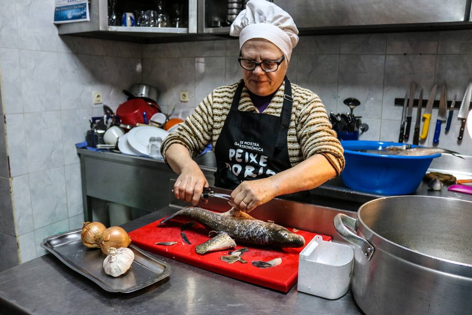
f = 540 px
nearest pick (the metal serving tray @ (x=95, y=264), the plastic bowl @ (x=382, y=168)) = metal serving tray
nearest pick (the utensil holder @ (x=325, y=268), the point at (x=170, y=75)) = utensil holder @ (x=325, y=268)
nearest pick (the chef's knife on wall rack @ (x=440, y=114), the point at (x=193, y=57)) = chef's knife on wall rack @ (x=440, y=114)
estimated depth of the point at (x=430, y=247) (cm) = 157
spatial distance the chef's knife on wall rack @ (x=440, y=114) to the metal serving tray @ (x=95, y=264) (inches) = 75
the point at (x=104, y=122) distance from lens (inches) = 135
